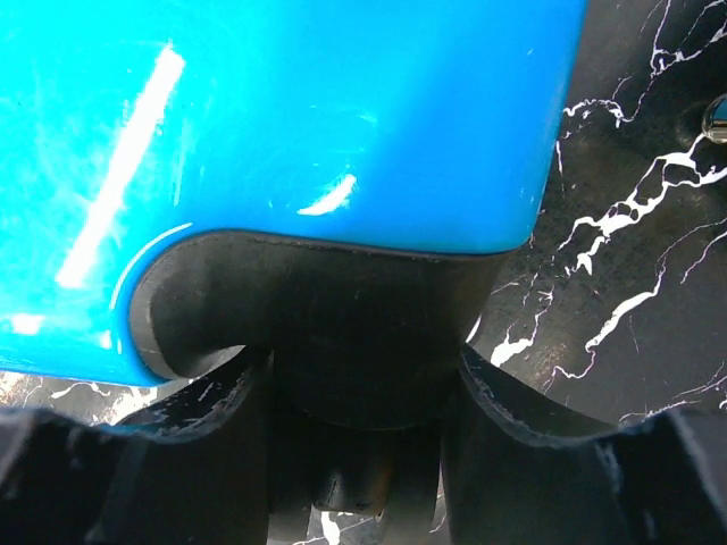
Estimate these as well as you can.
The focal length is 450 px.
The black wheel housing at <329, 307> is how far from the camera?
around 10.7 cm
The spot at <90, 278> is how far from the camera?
around 10.5 cm
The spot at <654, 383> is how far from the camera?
around 26.4 cm
